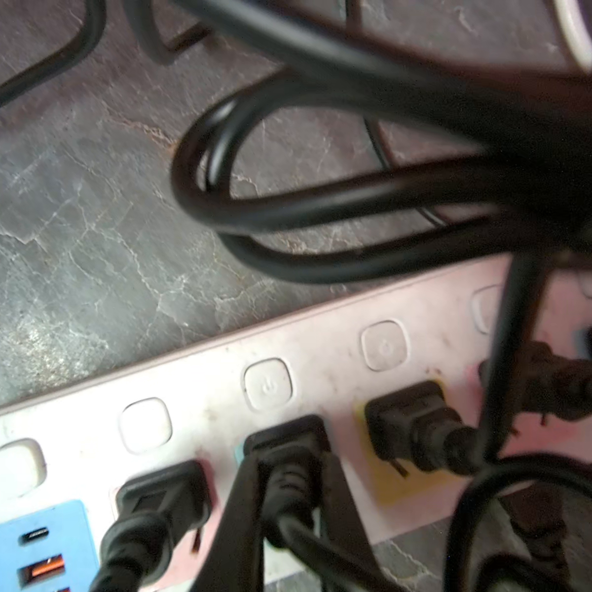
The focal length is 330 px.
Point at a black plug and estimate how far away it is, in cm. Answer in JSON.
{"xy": [420, 432], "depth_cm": 9.3}
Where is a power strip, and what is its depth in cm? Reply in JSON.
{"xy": [55, 449], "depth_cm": 10.8}
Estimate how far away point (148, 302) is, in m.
0.142
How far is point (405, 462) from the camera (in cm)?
11.4
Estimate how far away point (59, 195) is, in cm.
14.2
